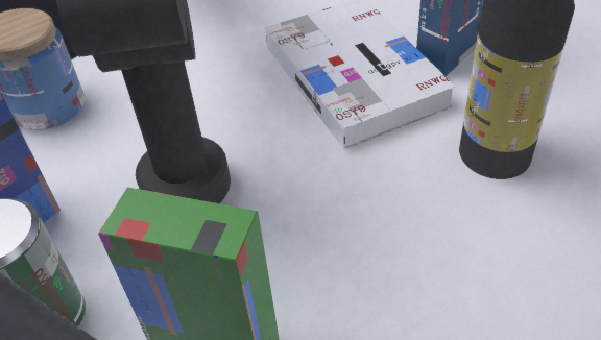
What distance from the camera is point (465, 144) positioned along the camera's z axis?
2.123ft

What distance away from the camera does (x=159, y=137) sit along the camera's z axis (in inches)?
22.73

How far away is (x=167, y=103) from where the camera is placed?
0.551 meters

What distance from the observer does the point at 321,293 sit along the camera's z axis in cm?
57.1

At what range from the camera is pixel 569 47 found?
78.5 cm

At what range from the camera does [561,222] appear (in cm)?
60.5

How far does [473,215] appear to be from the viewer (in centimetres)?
61.8

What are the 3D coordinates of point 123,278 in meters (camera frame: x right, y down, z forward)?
(-0.118, 0.073, 0.451)

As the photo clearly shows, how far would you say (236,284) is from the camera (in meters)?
0.416

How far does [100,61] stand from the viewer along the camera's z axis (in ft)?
1.645
